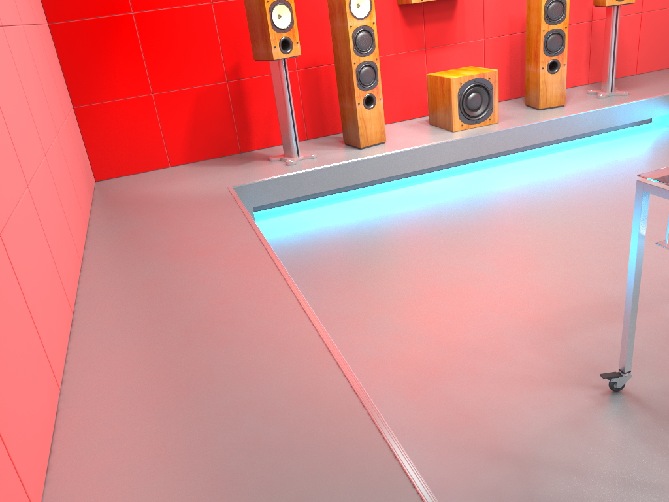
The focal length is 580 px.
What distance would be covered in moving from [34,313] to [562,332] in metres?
1.74

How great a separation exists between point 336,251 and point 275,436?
5.43ft

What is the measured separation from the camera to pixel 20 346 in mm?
1437

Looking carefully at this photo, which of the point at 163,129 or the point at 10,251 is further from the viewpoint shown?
the point at 163,129

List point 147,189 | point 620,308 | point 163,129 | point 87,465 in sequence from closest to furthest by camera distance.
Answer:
point 87,465, point 620,308, point 147,189, point 163,129

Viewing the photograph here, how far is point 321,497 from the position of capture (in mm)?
1227

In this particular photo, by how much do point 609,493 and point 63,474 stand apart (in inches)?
52.6

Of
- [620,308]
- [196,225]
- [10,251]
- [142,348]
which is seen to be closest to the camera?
[10,251]

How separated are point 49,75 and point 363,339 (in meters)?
2.22

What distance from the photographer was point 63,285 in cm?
210

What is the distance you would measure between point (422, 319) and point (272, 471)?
1.12 meters

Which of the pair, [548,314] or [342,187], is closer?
[548,314]

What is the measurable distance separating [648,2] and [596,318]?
3879 mm

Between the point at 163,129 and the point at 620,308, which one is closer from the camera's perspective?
the point at 620,308

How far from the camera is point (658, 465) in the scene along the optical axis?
1506 mm

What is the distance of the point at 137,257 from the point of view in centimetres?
259

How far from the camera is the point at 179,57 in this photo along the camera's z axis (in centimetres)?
380

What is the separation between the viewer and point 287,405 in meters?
1.52

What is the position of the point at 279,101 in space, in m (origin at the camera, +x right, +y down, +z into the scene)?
(-0.34, -0.94, 3.66)

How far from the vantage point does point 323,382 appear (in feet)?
5.21

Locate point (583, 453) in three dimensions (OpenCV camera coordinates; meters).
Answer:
(0.68, 0.55, 1.57)

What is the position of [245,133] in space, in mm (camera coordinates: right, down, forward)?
(-628, -837, 4111)

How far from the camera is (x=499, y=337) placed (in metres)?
2.12
